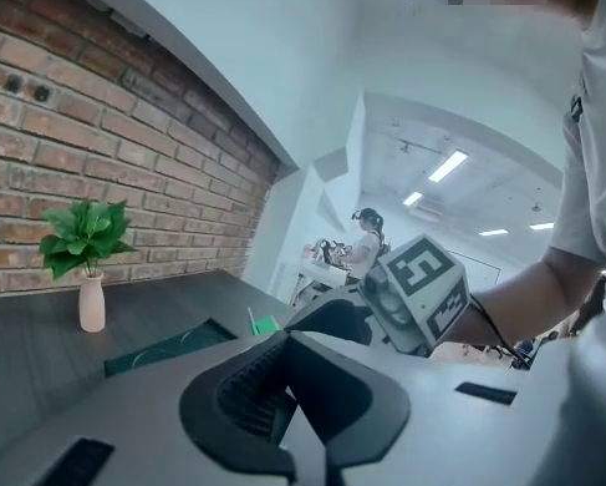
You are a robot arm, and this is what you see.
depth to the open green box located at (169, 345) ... 26.5 cm
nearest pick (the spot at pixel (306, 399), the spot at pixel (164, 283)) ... the spot at pixel (306, 399)
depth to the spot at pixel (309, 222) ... 141.5 cm
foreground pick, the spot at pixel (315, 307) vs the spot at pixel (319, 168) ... the spot at pixel (315, 307)
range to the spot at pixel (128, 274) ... 45.1 cm
